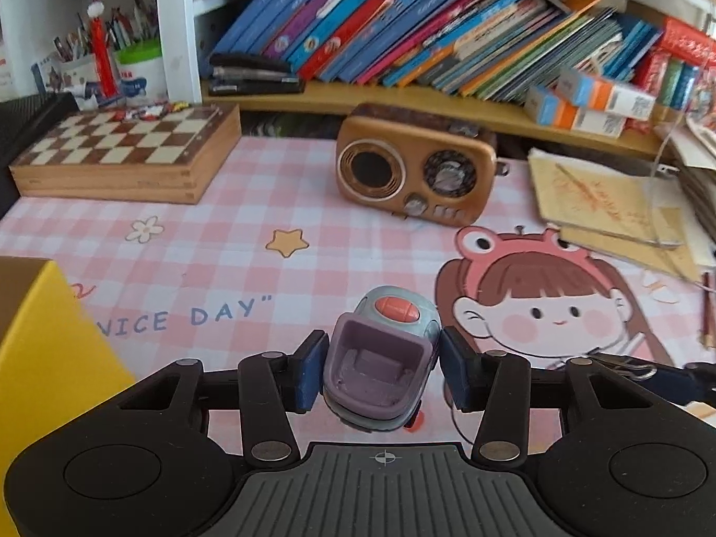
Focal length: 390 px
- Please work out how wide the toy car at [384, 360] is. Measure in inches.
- about 1.4 in
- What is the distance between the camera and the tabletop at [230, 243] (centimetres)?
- about 31.4 cm
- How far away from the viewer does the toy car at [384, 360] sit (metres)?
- about 0.133 m
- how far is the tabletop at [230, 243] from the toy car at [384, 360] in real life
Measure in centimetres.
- about 22.8 cm
